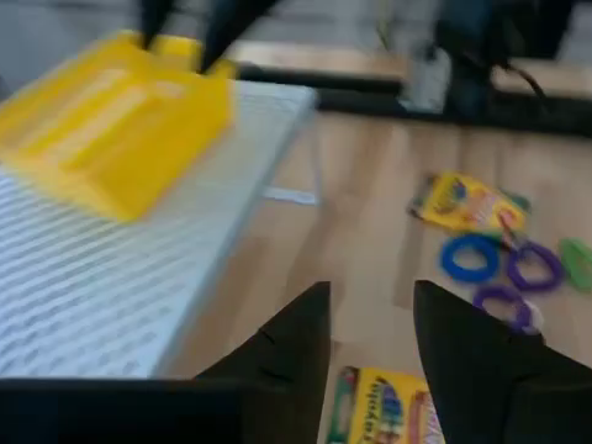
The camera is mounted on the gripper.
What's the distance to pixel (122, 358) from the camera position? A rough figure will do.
Around 21 cm.
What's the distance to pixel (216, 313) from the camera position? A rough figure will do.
Around 38 cm.
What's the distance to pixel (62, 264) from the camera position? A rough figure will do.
Around 26 cm.
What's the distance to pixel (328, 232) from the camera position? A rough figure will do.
Around 42 cm.
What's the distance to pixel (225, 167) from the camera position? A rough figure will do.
Around 30 cm.
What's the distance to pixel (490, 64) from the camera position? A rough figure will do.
Around 45 cm.
